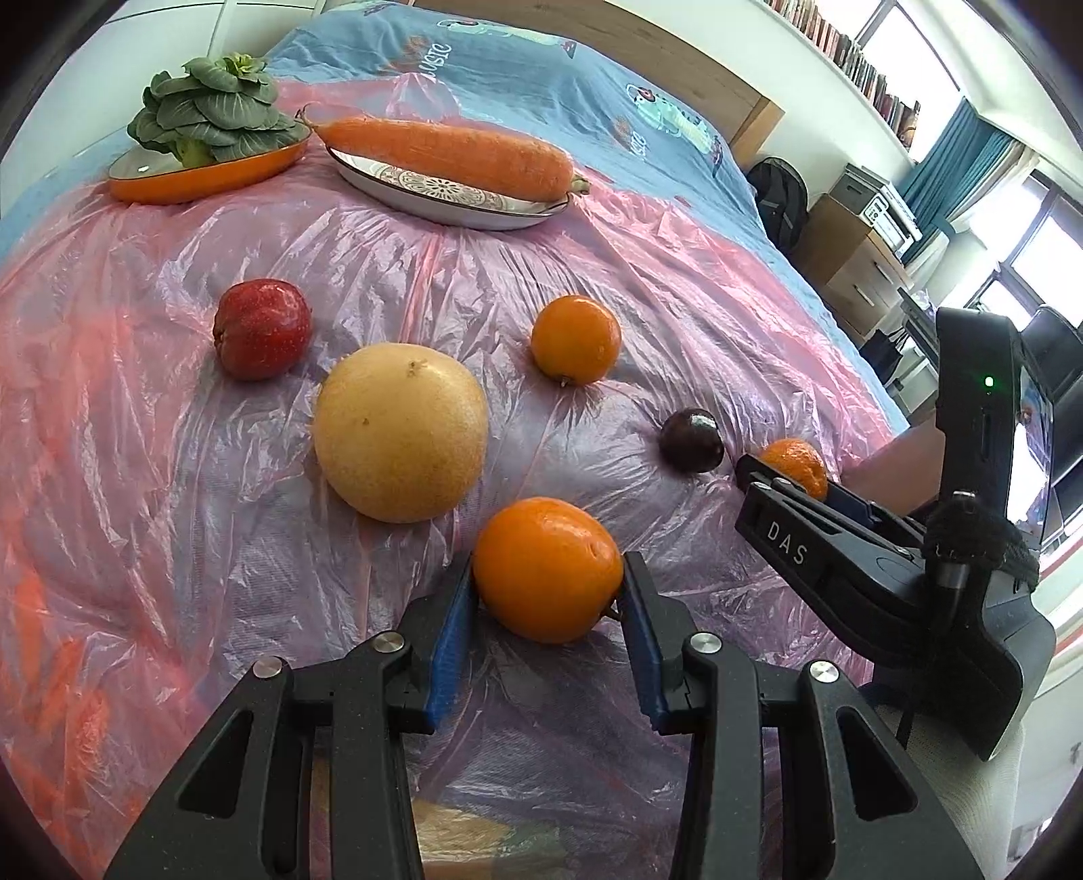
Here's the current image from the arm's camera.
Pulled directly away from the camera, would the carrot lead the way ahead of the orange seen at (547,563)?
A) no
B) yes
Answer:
B
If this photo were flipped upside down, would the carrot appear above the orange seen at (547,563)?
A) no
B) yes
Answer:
A
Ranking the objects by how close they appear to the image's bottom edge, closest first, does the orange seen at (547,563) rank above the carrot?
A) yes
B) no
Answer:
A
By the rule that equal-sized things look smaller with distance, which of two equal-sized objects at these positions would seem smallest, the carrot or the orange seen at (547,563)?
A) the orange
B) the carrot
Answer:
B
